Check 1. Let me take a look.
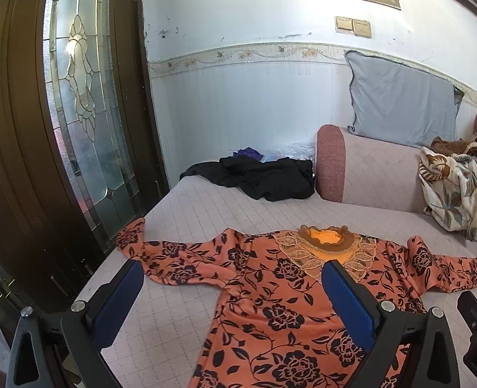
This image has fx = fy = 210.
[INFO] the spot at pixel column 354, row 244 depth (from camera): 47.4 cm
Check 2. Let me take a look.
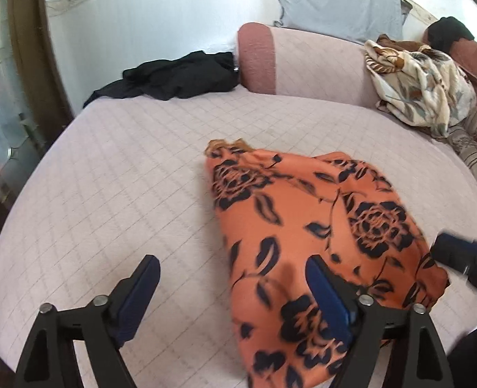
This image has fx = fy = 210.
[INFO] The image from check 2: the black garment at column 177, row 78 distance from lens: 45.2 cm
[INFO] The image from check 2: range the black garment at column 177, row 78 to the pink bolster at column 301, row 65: 35.4 cm
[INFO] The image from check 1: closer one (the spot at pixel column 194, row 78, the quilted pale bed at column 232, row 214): the quilted pale bed at column 232, row 214
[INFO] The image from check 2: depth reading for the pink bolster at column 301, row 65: 51.8 cm
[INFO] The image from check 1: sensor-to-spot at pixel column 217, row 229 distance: 57.0 cm
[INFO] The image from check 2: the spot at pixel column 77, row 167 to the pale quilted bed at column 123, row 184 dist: 14.3 cm
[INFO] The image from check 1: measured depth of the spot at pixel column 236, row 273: 39.7 cm
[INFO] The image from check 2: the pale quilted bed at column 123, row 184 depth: 28.2 cm
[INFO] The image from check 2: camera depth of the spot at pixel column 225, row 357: 14.1 cm
